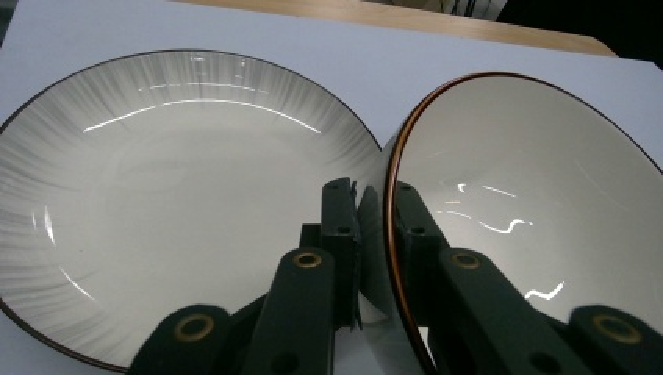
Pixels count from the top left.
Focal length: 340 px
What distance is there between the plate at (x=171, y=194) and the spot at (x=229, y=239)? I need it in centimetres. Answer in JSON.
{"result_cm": 4.0}
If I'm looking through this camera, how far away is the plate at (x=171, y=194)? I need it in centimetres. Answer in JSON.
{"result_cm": 17.8}
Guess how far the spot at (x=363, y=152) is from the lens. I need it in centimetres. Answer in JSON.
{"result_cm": 20.4}
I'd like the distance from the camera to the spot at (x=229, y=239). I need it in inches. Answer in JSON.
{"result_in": 6.8}
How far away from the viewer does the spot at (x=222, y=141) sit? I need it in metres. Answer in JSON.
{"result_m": 0.204}
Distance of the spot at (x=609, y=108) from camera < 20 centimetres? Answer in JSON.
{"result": false}
